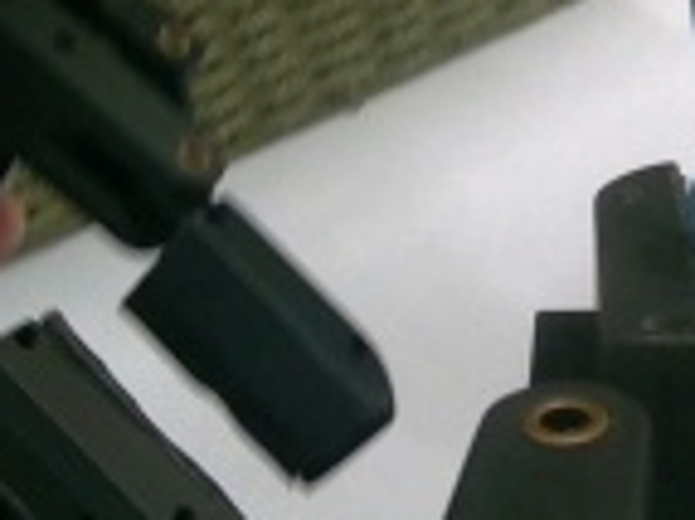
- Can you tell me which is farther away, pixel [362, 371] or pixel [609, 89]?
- pixel [609, 89]
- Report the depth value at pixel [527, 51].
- 16.4 in
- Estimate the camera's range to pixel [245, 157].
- 15.5 in
